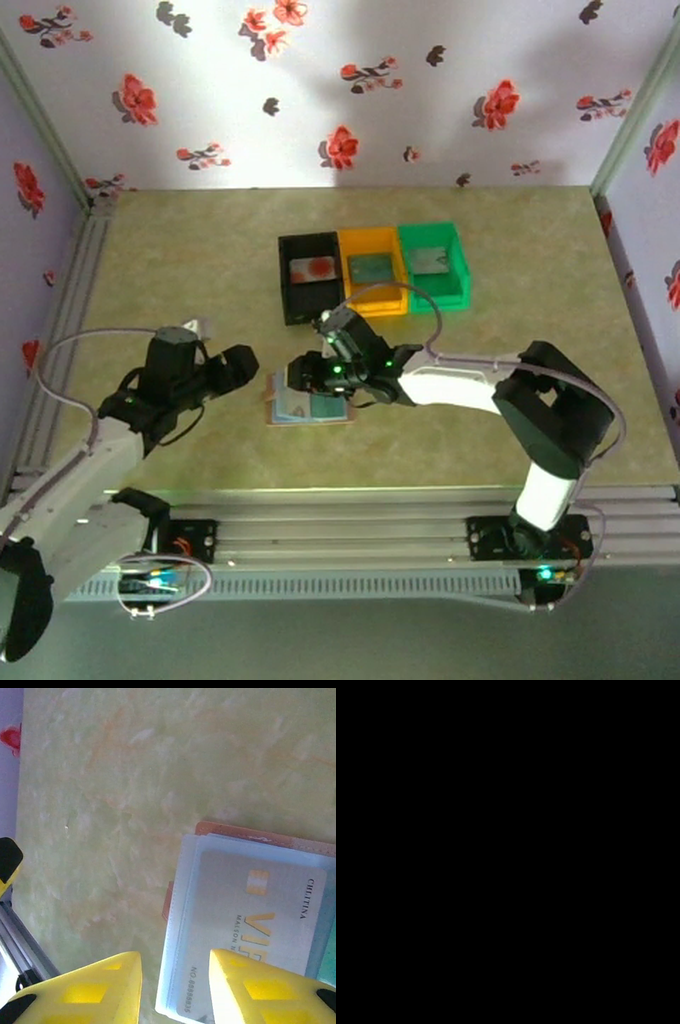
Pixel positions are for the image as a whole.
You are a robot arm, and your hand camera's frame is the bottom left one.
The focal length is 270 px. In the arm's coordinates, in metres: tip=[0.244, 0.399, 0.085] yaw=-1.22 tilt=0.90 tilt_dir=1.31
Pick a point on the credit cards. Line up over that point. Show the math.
Credit cards: at (256, 898)
Going straight down, the gripper lands at: (256, 933)
Error right in the image: about 0.001 m
Error up in the image: about 0.017 m
Image right, in the arm's axes = (cos(yaw), sin(yaw)) = (cos(-1.22), sin(-1.22)) = (0.344, -0.939)
Image up, in the arm's axes = (-sin(yaw), cos(yaw)) = (0.939, 0.344)
Move = error right * image right + error up * image up = 0.001 * (0.344, -0.939) + 0.017 * (0.939, 0.344) = (0.016, 0.005) m
Goal = tip + move = (0.244, 0.399) + (0.016, 0.005) = (0.260, 0.404) m
Distance to move = sqrt(0.016^2 + 0.005^2) = 0.017 m
Lined up already (within 0.02 m)? 0.017 < 0.02, so yes
